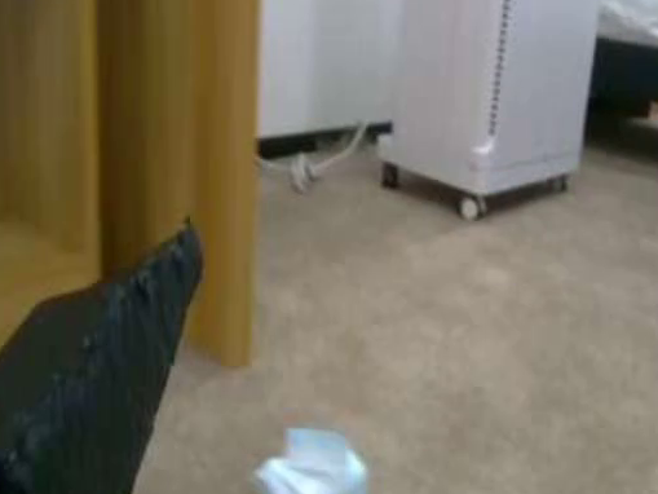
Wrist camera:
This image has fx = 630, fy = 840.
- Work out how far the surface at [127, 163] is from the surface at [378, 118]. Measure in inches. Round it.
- Best guess: 48 in.
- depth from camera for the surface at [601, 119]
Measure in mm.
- 2908 mm.
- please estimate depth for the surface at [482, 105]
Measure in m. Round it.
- The depth is 1.36 m.
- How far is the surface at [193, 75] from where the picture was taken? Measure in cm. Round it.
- Estimated at 76 cm.
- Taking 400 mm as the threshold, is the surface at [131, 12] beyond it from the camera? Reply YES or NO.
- YES
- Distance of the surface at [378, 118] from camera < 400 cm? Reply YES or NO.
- YES
